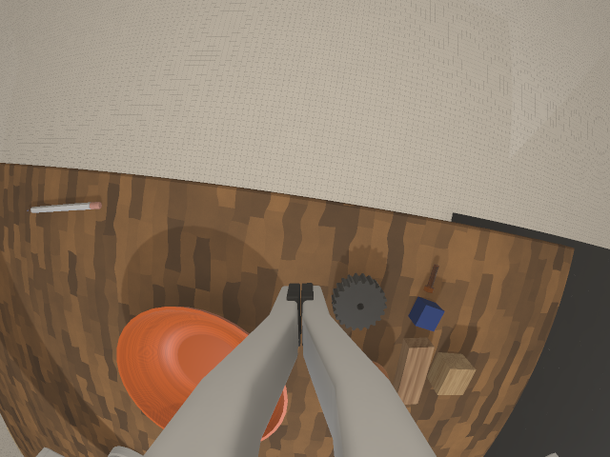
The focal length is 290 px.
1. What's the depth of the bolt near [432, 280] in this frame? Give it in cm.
25.2 cm.
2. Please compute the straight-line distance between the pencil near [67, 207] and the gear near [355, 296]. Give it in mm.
313 mm.
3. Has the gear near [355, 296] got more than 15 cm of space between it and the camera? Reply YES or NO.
YES.
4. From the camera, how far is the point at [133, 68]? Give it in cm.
102.4 cm.
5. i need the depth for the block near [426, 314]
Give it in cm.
24.1 cm.
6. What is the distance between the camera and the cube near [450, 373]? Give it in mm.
238 mm.
